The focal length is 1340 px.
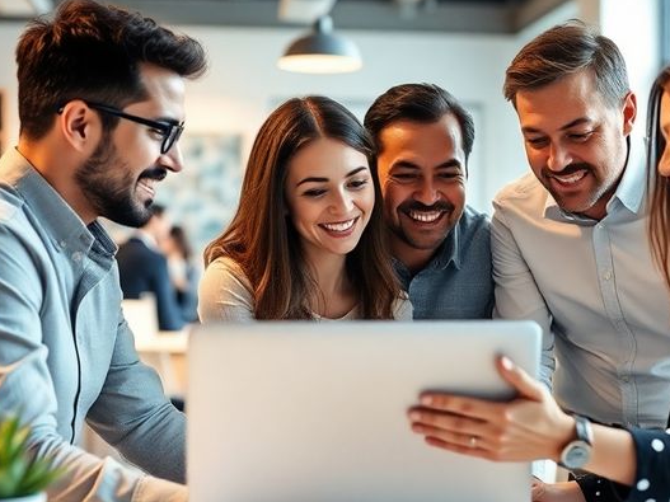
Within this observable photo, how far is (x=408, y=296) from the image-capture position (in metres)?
2.49

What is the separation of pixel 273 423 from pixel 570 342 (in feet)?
3.96

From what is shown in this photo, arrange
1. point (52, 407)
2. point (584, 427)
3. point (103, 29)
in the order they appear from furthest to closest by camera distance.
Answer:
1. point (103, 29)
2. point (52, 407)
3. point (584, 427)

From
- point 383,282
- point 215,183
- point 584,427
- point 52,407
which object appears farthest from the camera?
point 215,183

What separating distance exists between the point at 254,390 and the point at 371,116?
1.14 meters

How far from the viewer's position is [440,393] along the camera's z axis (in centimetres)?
145

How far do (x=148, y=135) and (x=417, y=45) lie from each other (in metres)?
8.64

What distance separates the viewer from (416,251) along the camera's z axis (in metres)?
2.49

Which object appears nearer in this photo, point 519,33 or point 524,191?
point 524,191

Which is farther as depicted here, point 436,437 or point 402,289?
point 402,289

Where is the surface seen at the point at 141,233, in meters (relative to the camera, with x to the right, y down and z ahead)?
(-1.17, -0.11, 8.27)

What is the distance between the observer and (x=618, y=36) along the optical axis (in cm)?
820

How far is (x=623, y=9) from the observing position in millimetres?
8166

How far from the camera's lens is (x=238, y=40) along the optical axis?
10.3 meters

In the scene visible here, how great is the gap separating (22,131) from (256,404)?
0.74m

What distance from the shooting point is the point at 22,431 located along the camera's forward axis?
1500 millimetres

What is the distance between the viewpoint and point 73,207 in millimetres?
2036

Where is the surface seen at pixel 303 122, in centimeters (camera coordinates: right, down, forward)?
(-5, -22, 233)

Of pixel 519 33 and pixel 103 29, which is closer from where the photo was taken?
pixel 103 29

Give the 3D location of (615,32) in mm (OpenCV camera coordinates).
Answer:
(1738, -1357, 8179)

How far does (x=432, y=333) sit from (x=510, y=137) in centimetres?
932

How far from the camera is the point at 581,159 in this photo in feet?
7.83

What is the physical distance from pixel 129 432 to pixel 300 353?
29.5 inches
